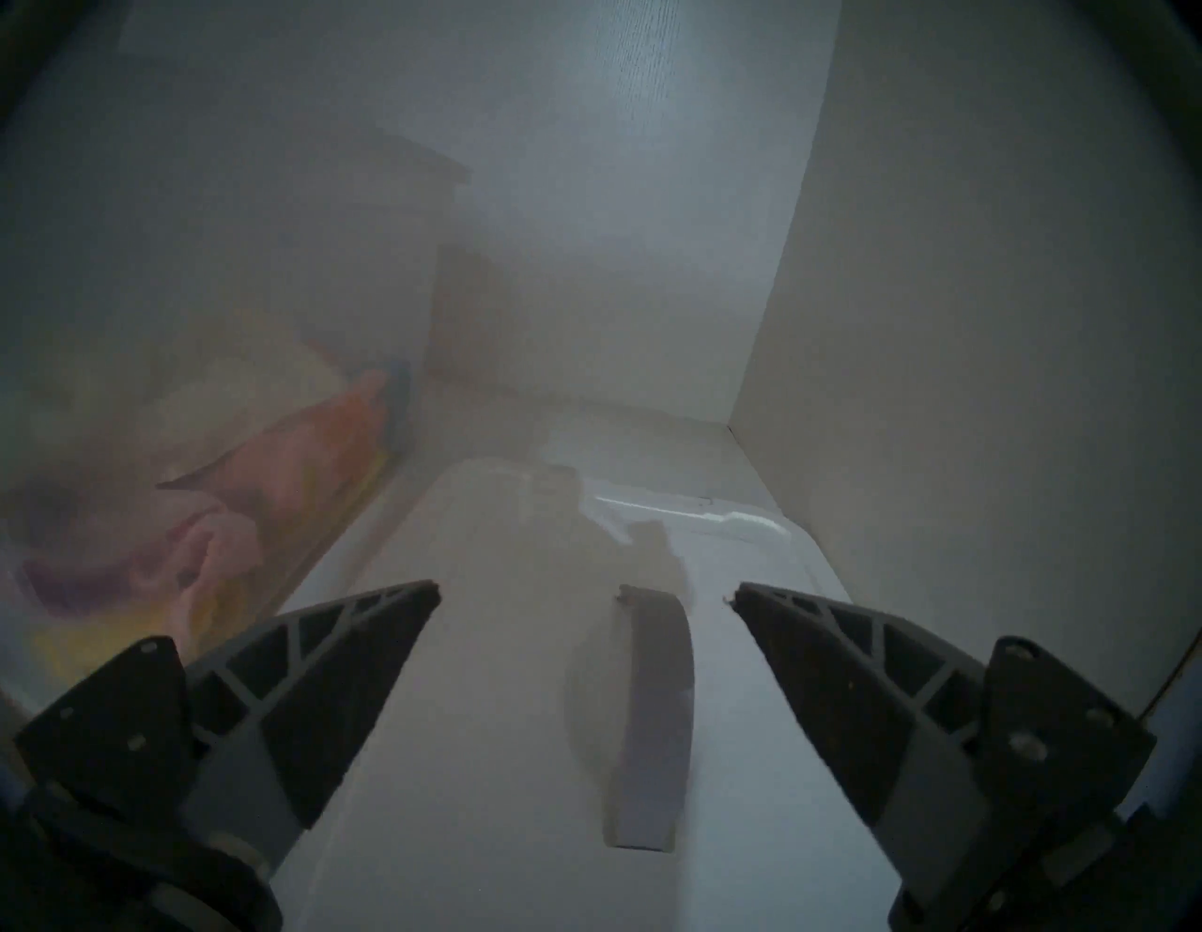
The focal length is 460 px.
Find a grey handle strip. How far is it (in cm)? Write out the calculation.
Location: (657, 745)
Edge pixels: (627, 717), (693, 720)
Span in pixels = sqrt((693 - 627)^2 + (720 - 717)^2) = 66 px
Physical span ≈ 2.4 cm
Distance = focal length * physical span / span in pixels = 460 * 2.4 / 66 = 16.7 cm
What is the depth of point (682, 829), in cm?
15.2
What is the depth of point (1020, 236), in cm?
18.8
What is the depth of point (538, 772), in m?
0.163
